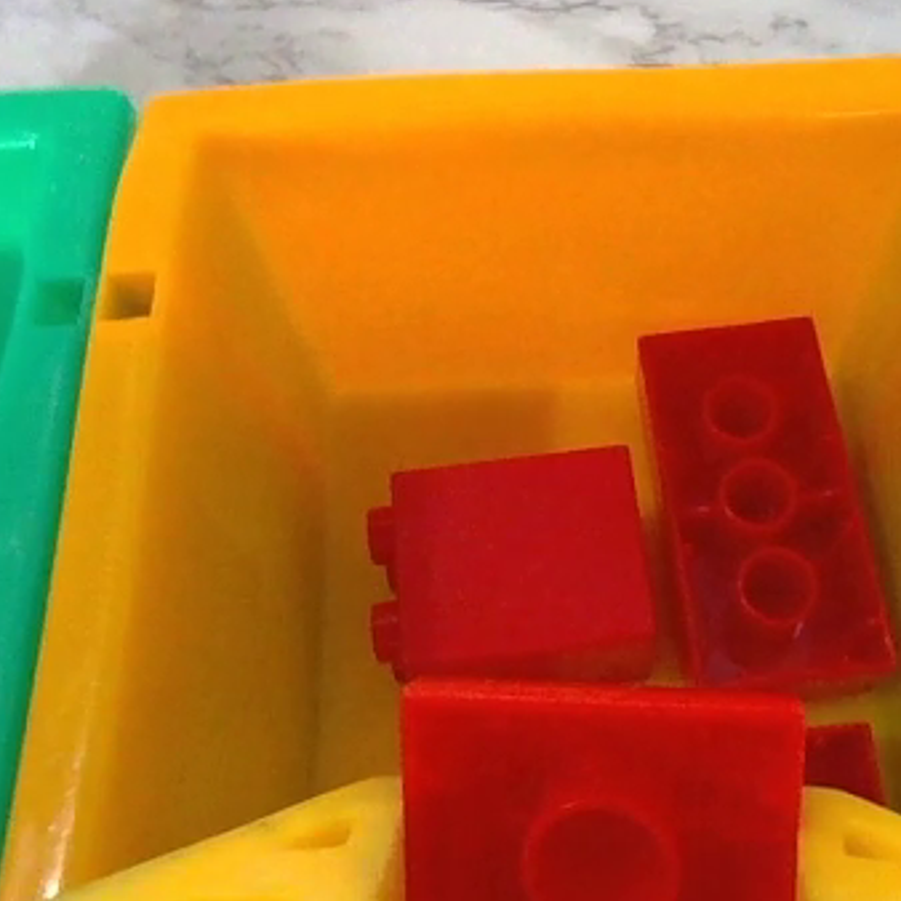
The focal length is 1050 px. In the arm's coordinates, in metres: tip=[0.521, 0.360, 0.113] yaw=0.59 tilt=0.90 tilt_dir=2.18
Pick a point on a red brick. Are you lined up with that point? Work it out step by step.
Red brick: pixel (595, 859)
Spot straight below the gripper: (598, 845)
Offset right in the picture ≈ 0.000 m
Offset up in the picture ≈ -0.004 m
Picture right, in the arm's axes = (cos(yaw), sin(yaw)) = (cos(0.59), sin(0.59)) = (0.831, 0.556)
Picture up, in the arm's axes = (-sin(yaw), cos(yaw)) = (-0.556, 0.831)
Move = offset right × picture right + offset up × picture up = 0.000 × (0.831, 0.556) + (-0.004) × (-0.556, 0.831) = (0.002, -0.003) m
New position = tip + move = (0.521, 0.360) + (0.002, -0.003) = (0.523, 0.357) m
Length of the move = √(0.002² + (-0.003)²) = 0.004 m
Lined up (within 0.02 m)? 0.004 < 0.02, so yes
